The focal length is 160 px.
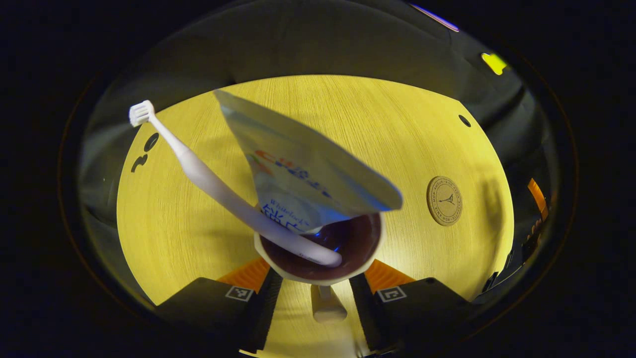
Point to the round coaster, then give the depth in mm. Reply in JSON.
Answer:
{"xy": [444, 200], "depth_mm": 197}

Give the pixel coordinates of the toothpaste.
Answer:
[308, 164]

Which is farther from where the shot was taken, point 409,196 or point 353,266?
point 409,196

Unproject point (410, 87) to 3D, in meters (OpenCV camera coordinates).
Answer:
(0.266, -0.307, 0.314)

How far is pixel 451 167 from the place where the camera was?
0.225 metres

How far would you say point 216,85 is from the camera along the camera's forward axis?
242mm

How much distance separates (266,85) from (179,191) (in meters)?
0.283

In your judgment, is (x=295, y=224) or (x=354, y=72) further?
(x=354, y=72)

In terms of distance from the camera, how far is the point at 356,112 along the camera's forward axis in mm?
248

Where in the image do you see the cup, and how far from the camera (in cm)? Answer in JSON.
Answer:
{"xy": [370, 248], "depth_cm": 8.5}

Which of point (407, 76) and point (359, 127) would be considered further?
point (407, 76)

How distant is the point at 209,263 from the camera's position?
146mm

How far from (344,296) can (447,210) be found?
0.214 m

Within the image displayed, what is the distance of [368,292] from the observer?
0.068 m

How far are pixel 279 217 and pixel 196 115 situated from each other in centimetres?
33.3

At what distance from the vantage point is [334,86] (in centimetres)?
27.4

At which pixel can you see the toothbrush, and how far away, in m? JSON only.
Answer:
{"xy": [208, 181], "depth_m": 0.060}

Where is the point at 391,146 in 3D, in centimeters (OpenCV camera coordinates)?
(11.9, -6.5, 22.6)

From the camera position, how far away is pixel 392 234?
17.8cm

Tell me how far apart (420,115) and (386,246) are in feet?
1.023

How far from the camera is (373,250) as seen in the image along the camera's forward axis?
0.271 ft
